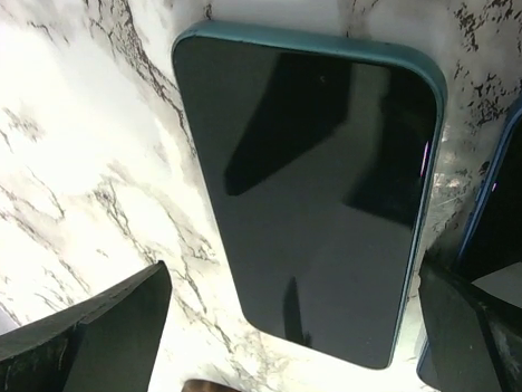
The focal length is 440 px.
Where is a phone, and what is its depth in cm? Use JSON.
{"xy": [315, 128], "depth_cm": 11.4}
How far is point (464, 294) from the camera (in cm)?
10.7
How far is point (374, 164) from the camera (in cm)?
11.5
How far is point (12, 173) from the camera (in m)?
0.206
